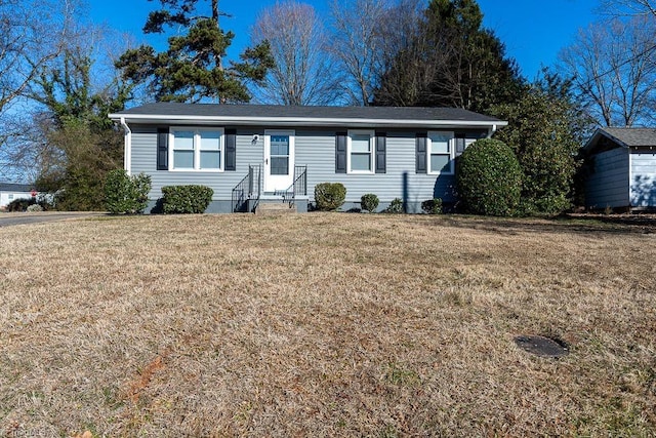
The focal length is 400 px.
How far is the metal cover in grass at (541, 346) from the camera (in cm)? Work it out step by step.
Endpoints: (515, 342), (568, 351)
Physical size ≈ 34.3 cm
Apparent size = sqrt((568 - 515)^2 + (351 - 342)^2) = 54 px
Distance from the camera = focal length * physical size / apparent size = 400 * 34.3 / 54 = 254.1 cm
